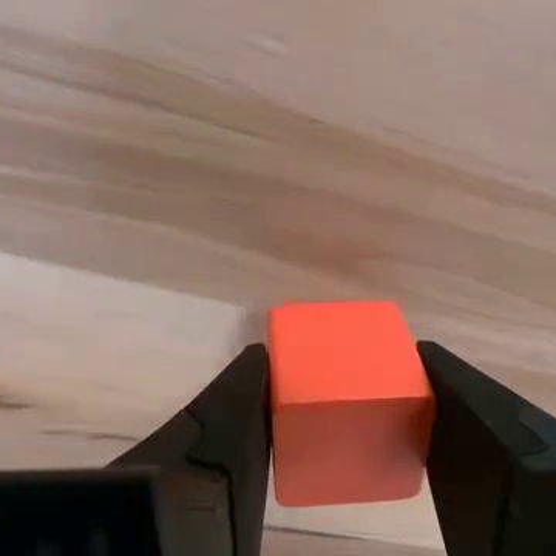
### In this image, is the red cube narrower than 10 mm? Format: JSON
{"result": false}

